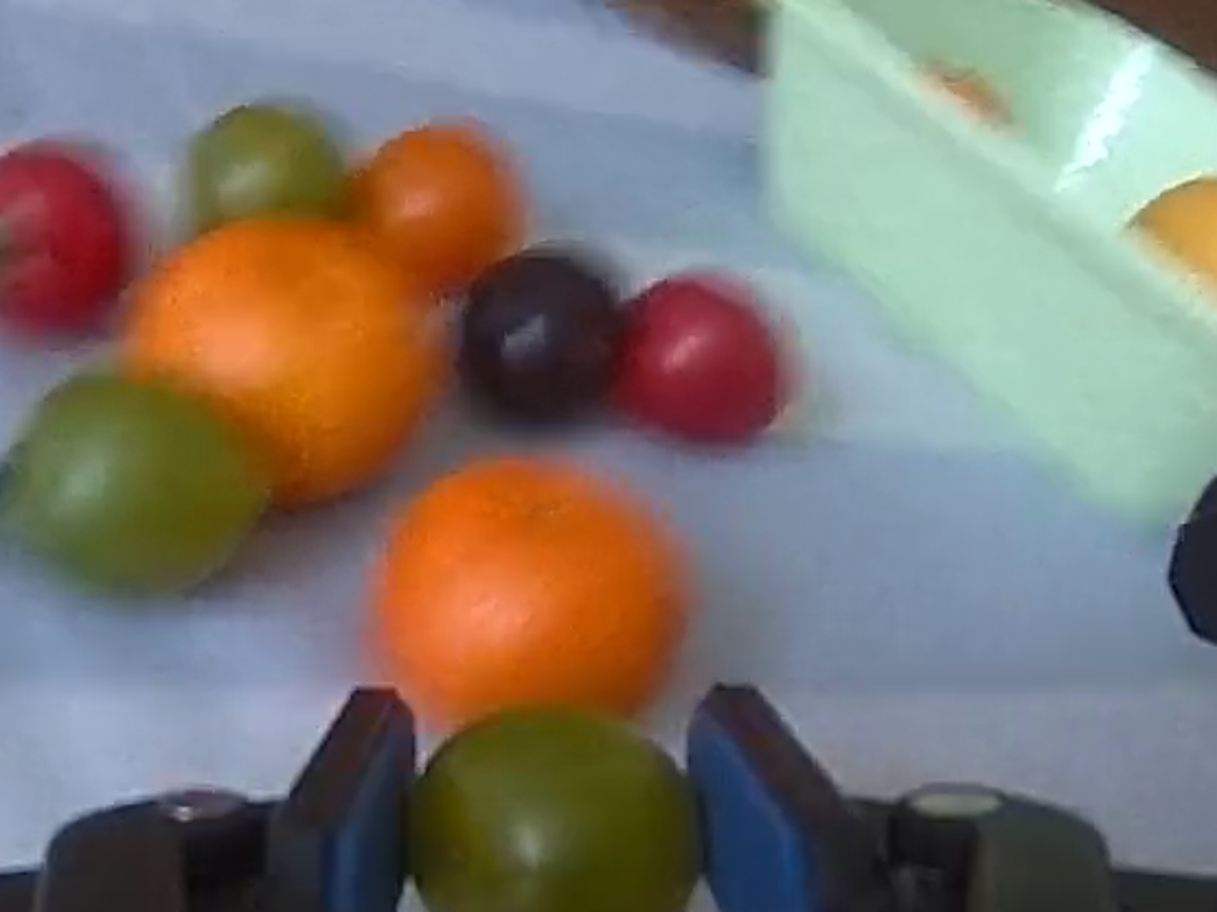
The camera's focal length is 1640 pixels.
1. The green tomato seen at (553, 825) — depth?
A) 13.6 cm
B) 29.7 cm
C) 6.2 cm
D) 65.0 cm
A) 13.6 cm
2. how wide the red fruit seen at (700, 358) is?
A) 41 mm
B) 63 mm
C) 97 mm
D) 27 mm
D) 27 mm
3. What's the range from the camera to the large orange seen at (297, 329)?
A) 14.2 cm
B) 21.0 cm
B) 21.0 cm
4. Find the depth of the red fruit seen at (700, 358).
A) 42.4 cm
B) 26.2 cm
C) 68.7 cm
B) 26.2 cm
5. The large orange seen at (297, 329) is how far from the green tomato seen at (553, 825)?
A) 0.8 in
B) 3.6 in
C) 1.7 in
B) 3.6 in
